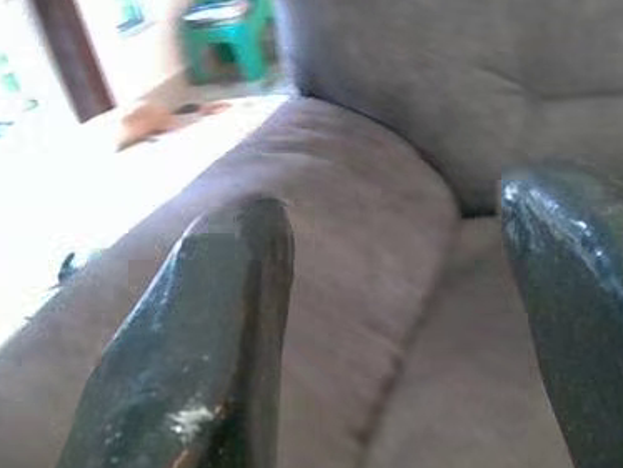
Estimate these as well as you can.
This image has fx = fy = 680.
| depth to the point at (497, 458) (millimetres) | 455 |
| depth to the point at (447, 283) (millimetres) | 647 |
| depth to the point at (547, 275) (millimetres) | 83 |
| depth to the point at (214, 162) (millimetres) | 718 |
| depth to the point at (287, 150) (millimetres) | 701 |
